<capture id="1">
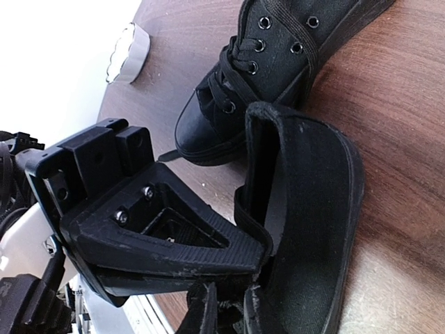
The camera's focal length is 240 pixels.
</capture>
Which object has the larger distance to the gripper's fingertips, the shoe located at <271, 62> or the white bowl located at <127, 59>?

The white bowl.

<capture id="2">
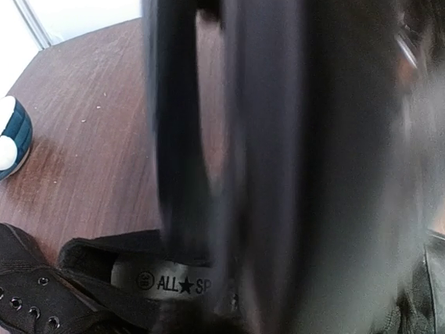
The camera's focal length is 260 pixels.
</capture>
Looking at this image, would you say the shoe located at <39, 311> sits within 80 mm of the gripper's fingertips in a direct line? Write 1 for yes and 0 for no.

0

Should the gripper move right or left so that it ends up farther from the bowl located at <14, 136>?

Right.

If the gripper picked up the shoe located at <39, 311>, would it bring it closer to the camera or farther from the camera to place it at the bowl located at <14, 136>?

Farther.

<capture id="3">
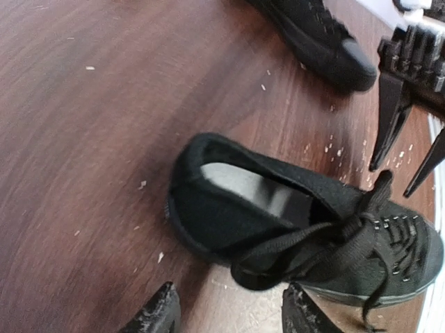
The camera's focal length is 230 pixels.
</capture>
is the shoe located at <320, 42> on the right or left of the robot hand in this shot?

Right.

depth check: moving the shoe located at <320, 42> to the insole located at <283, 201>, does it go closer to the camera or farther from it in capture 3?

Closer.

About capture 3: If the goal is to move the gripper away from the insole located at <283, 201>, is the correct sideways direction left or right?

Left.

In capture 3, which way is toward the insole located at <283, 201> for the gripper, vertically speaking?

Up.

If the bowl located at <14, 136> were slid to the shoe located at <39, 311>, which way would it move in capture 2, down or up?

Down.

